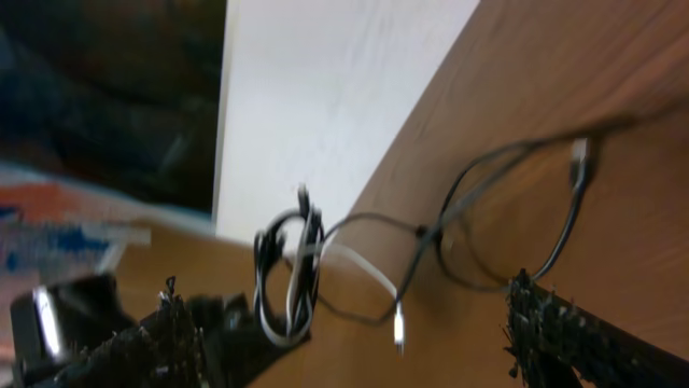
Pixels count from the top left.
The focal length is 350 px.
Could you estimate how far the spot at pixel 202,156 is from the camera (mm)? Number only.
931

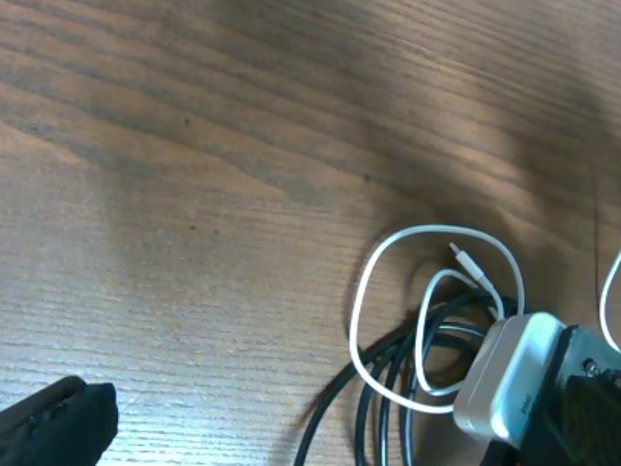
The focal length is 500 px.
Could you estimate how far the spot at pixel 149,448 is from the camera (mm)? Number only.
217

